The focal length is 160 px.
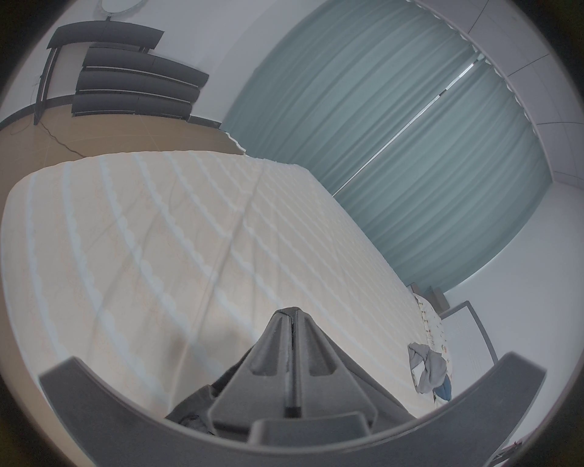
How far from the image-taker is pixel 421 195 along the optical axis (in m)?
1.153

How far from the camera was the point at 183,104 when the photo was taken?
45.92 inches

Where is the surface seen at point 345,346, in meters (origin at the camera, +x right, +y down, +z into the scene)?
(0.126, 0.260, 0.305)

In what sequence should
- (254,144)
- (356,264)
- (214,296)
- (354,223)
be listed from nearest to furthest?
1. (214,296)
2. (356,264)
3. (354,223)
4. (254,144)

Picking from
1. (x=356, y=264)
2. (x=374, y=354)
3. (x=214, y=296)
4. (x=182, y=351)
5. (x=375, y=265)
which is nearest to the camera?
(x=182, y=351)

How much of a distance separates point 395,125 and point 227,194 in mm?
1515

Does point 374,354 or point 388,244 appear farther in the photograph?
point 388,244

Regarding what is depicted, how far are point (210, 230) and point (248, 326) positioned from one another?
18.3cm

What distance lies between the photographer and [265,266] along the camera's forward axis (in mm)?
314

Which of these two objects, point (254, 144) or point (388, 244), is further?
point (254, 144)

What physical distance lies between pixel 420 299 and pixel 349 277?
126.1 cm

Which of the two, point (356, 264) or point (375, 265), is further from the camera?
point (375, 265)

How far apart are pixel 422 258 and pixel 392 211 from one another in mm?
626

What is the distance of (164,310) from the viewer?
0.492ft

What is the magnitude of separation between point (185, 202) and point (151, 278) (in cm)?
16.6

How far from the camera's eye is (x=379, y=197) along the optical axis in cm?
131.0

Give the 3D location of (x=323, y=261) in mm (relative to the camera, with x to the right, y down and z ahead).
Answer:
(100, 84, 476)

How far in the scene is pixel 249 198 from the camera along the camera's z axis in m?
0.420

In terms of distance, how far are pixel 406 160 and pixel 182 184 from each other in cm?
158.4

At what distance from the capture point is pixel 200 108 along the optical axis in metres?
1.359

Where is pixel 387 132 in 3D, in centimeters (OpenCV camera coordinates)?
(84.5, -88.0, 109.3)

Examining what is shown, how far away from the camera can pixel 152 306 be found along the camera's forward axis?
0.469ft

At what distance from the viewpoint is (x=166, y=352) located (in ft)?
0.401
